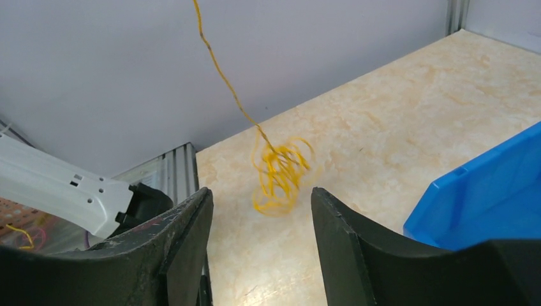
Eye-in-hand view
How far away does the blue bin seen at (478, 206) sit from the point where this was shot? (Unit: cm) The camera is 33.7 cm from the blue bin.
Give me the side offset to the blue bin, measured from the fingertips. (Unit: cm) It comes to 26.0 cm right.
